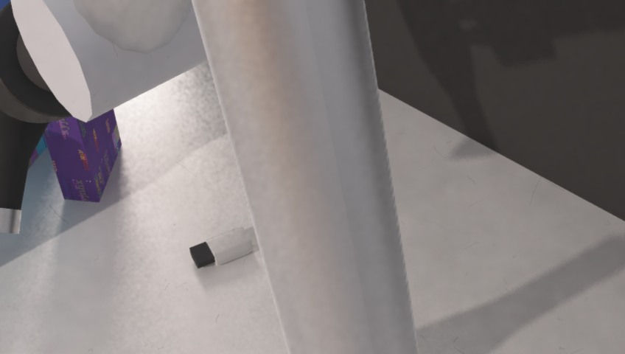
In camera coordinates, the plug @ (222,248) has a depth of 0.89 m.
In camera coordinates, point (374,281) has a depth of 0.36 m.
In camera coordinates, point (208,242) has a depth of 0.89 m.
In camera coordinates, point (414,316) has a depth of 0.85 m.
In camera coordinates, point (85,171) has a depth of 0.92 m.
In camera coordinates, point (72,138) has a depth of 0.88 m.
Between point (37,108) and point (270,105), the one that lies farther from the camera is point (37,108).
